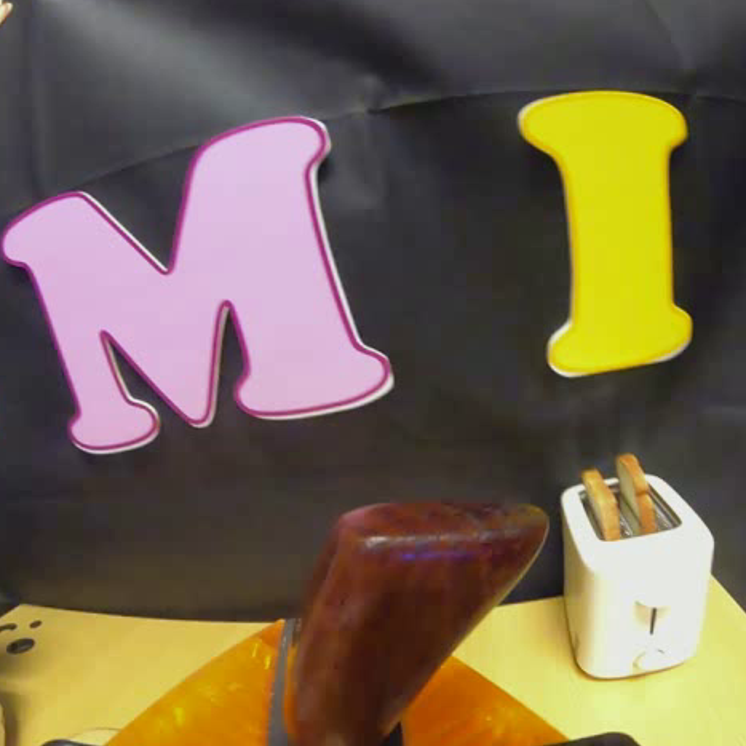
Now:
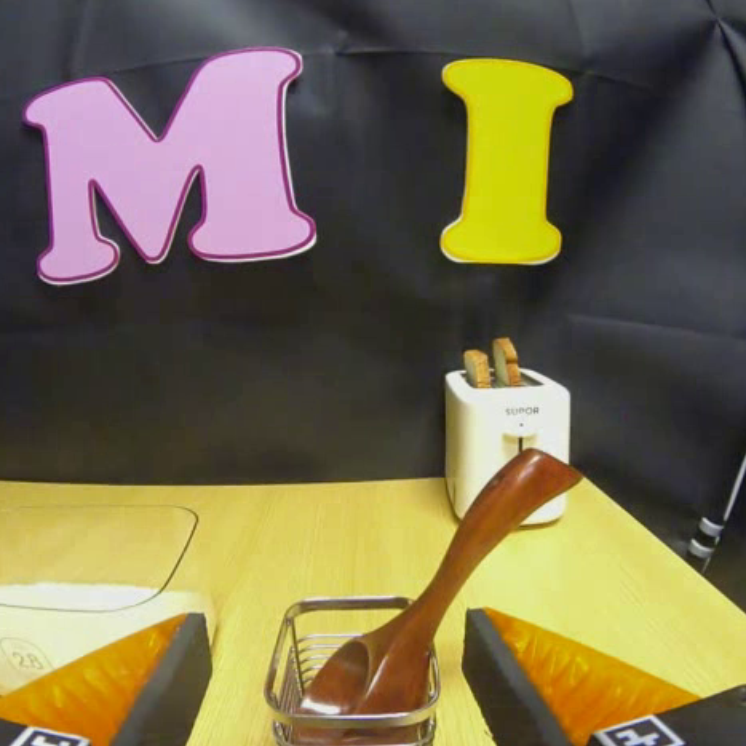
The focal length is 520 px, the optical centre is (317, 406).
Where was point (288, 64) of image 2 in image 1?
[309, 139]
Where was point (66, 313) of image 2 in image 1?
[115, 474]
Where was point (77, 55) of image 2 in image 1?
[42, 162]
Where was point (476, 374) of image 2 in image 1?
[600, 508]
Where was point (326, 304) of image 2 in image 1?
[411, 442]
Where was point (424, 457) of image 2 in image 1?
[540, 576]
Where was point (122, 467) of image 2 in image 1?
[214, 613]
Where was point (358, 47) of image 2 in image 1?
[397, 97]
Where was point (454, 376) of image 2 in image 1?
[573, 505]
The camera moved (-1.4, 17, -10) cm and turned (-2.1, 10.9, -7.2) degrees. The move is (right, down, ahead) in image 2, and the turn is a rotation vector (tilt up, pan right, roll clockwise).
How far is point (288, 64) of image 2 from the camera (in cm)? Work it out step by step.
Match in image 1: (309, 139)
Lens distortion: too large to triangulate
Estimated depth ≈ 48.3 cm
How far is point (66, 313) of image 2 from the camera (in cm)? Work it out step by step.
Match in image 1: (115, 474)
Lens distortion: too large to triangulate
Estimated depth ≈ 61.2 cm
